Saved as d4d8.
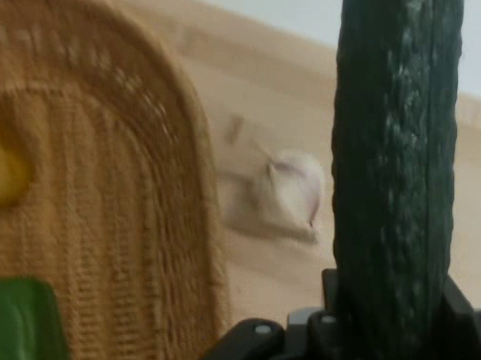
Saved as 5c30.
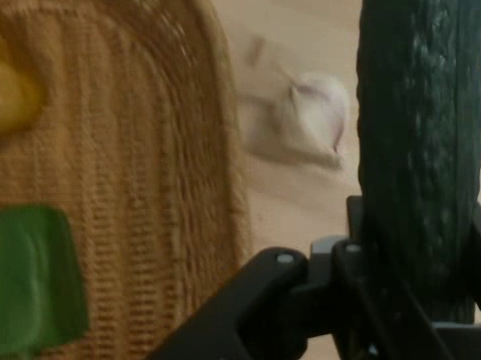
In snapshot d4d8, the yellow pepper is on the left.
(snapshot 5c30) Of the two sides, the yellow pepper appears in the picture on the left.
